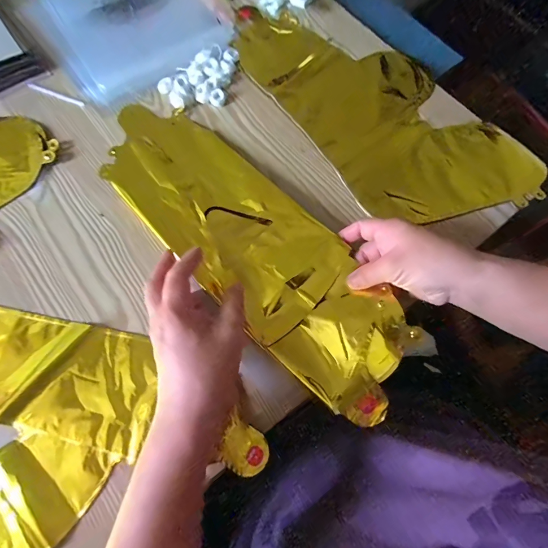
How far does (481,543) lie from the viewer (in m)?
0.186

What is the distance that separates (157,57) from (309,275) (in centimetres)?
41.5

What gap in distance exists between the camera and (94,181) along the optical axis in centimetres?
38.1

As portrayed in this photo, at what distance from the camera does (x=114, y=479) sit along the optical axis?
0.288 metres

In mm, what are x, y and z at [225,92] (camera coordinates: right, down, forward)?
(-63, -235, 427)

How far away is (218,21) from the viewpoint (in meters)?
0.475

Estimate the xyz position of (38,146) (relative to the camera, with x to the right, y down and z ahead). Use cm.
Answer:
(-28.4, -15.4, 39.7)

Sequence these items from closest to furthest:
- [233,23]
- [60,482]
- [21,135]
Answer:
[60,482]
[21,135]
[233,23]

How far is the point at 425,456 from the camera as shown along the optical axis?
26.4 cm

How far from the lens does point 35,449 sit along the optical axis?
0.290m

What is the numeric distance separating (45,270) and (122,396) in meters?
0.162

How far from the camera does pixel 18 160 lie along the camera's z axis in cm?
38.9

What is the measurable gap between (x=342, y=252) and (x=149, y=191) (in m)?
0.226

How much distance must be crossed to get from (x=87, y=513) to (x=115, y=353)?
0.435 ft

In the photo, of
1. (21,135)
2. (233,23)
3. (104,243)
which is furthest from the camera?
(233,23)

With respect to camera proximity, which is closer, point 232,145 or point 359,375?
point 359,375

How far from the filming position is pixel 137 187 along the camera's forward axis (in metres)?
0.376

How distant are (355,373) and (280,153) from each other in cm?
26.9

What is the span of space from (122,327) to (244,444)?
0.538 feet

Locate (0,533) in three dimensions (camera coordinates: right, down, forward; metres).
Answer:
(-0.225, 0.214, 0.271)

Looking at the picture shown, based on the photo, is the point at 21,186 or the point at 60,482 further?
the point at 21,186

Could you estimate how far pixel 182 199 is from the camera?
37.4cm

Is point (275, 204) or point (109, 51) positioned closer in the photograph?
point (275, 204)
